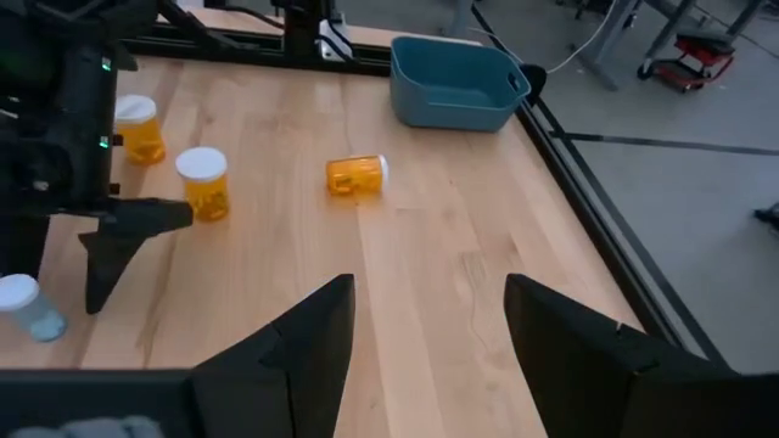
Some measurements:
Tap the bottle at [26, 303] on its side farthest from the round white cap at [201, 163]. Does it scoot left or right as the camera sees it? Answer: Right.
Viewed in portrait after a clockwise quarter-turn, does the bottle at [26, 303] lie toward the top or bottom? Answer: Top.
